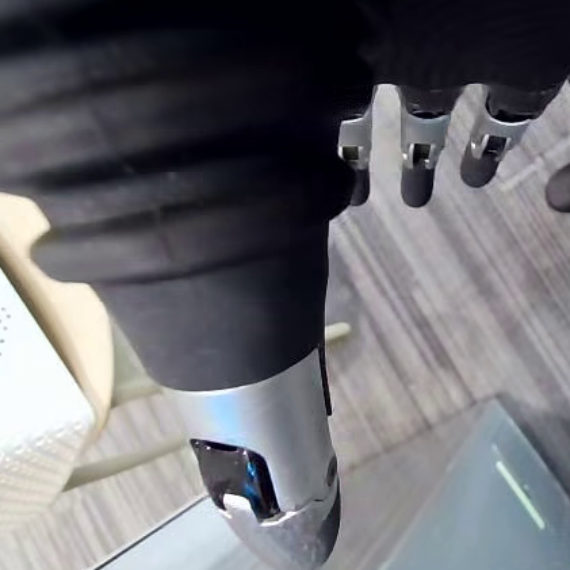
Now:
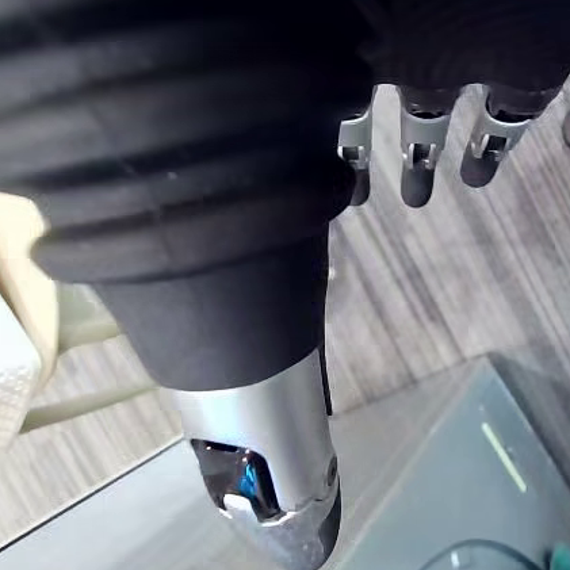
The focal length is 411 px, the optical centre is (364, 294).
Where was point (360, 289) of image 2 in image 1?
[374, 340]
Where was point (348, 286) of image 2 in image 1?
[362, 338]
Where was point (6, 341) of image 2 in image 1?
[66, 400]
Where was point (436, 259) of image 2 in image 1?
[443, 309]
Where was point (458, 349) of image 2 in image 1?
[468, 393]
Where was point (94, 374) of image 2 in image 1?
[116, 437]
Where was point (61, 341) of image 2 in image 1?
[114, 399]
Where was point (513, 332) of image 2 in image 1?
[520, 373]
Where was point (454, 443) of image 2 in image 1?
[470, 480]
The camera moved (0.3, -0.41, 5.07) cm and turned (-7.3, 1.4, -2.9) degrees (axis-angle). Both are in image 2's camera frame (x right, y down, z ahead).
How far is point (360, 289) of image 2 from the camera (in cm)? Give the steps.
Same point in image 1: (374, 340)
Lens distortion: small
Corrected for the turn = (374, 340) rotated by (7.3, -1.4, 2.9) degrees = (363, 288)
Disparity in x = 363 - 360 = 3 px, too small to triangulate
Depth by eye ≈ 69.8 cm
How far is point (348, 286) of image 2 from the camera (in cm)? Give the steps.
Same point in image 1: (362, 338)
Lens distortion: small
Corrected for the turn = (362, 338) rotated by (7.3, -1.4, 2.9) degrees = (351, 285)
Disparity in x = 351 - 348 = 3 px, too small to triangulate
Depth by eye ≈ 70.8 cm
